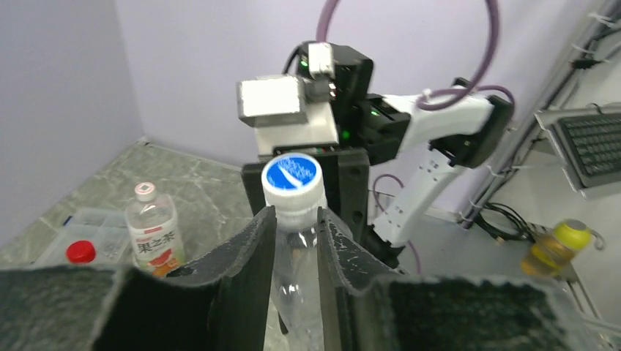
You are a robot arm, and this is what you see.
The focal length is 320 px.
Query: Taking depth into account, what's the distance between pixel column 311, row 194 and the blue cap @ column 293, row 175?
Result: ~1.3 cm
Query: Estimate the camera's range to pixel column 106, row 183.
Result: ~81.7 cm
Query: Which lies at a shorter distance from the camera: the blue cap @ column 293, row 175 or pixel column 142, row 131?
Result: the blue cap @ column 293, row 175
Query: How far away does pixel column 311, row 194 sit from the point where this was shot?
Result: ~14.6 cm
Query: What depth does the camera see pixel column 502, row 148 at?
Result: ~74.2 cm
